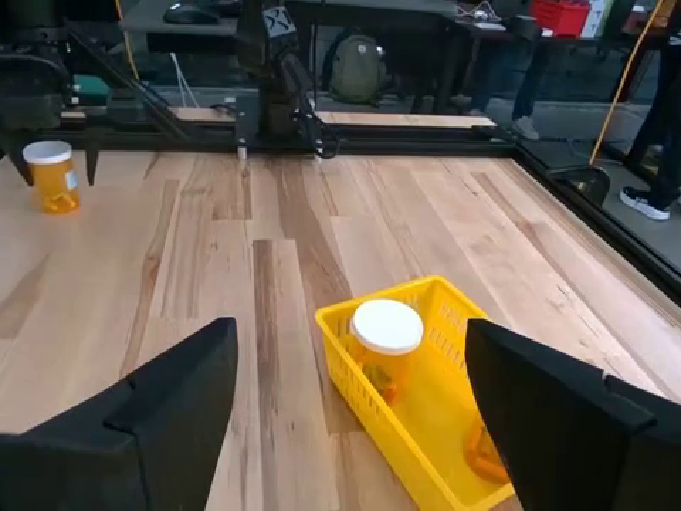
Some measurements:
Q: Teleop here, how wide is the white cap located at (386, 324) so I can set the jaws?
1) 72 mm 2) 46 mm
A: 2) 46 mm
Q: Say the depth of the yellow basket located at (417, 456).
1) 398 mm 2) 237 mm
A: 2) 237 mm
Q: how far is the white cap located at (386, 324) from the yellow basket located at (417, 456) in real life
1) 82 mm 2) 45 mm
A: 1) 82 mm
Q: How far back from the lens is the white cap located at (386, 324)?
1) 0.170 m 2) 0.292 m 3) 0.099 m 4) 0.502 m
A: 2) 0.292 m
